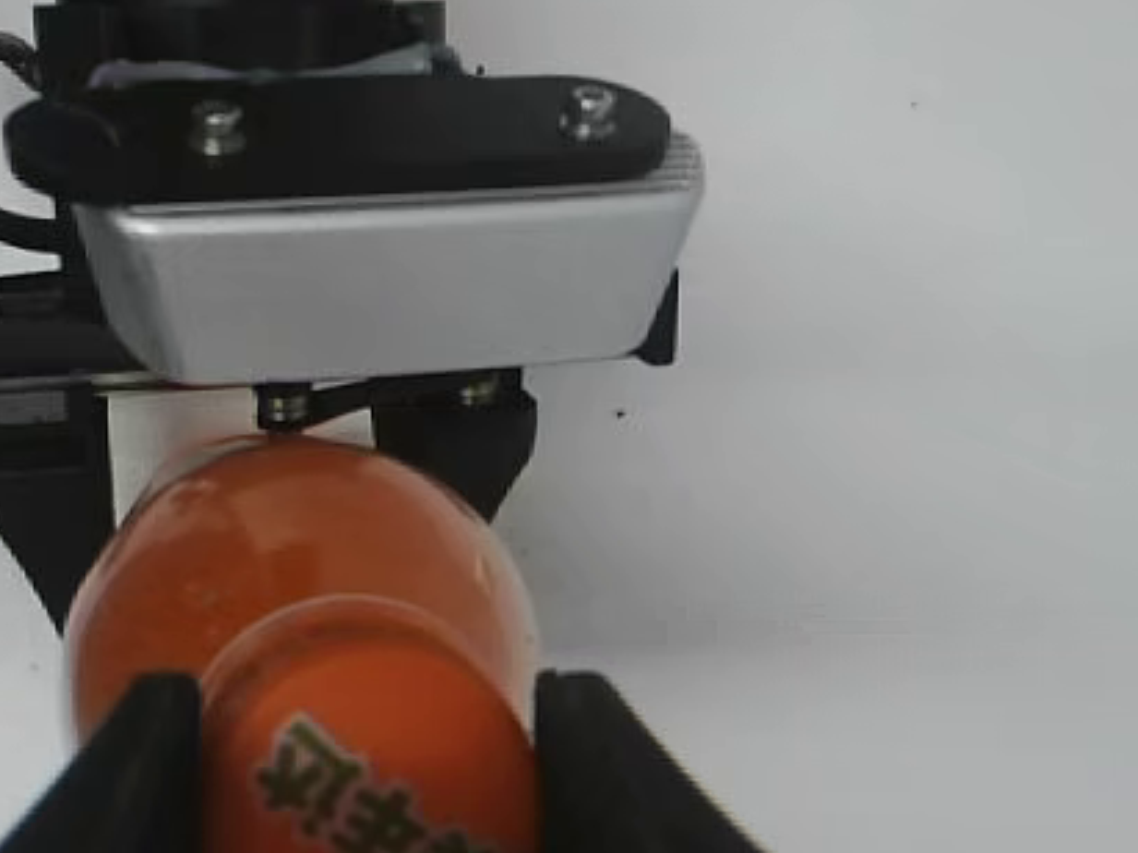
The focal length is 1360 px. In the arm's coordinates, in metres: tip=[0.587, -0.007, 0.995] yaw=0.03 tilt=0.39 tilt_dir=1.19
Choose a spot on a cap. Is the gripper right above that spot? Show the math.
Cap: pixel (366, 832)
Going straight down, the gripper lands at: (372, 782)
Error right in the image: about -0.003 m
Error up in the image: about -0.001 m
Image right, in the arm's axes = (cos(yaw), sin(yaw)) = (cos(0.03), sin(0.03)) = (1.000, 0.030)
Image up, in the arm's axes = (-sin(yaw), cos(yaw)) = (-0.030, 1.000)
Move = error right * image right + error up * image up = -0.003 * (1.000, 0.030) + (-0.001) * (-0.030, 1.000) = (-0.003, -0.001) m
New position = tip + move = (0.587, -0.007) + (-0.003, -0.001) = (0.584, -0.008) m
Distance to move = sqrt((-0.003)^2 + (-0.001)^2) = 0.003 m
Lined up (within 0.02 m)? 0.003 < 0.02, so yes
